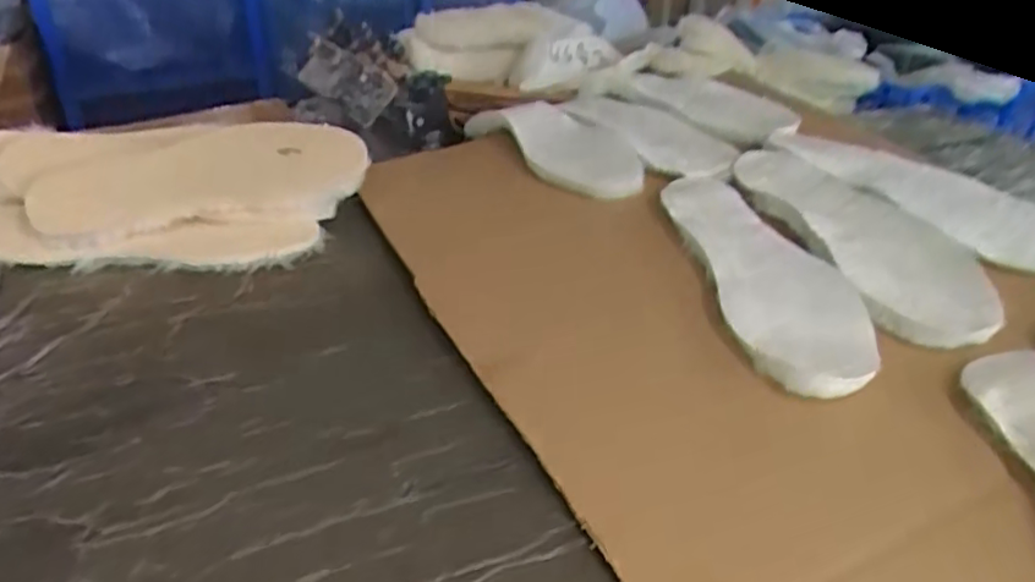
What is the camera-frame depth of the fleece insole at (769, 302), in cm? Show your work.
Edges: (703, 177), (848, 395)
Physical span across the view ≈ 20.5 cm
Span in the image = sqrt((848 - 703)^2 + (395 - 177)^2) = 262 px
Focal length ≈ 730 px
Depth = focal length * physical span / span in the image = 730 * 20.5 / 262 = 57.1 cm
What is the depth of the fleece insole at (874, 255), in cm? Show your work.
Edges: (732, 165), (996, 333)
Physical span across the view ≈ 26.0 cm
Span in the image = sqrt((996 - 732)^2 + (333 - 165)^2) = 313 px
Depth = focal length * physical span / span in the image = 730 * 26.0 / 313 = 60.6 cm
